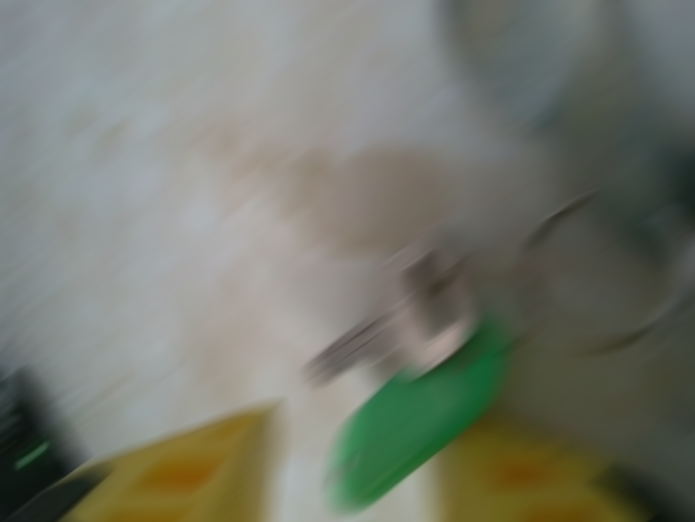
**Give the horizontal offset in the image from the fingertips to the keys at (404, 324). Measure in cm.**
Maybe 1.0 centimetres to the right.

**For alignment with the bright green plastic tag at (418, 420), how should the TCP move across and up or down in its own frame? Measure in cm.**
Go 1.1 centimetres to the right and 1.7 centimetres up.

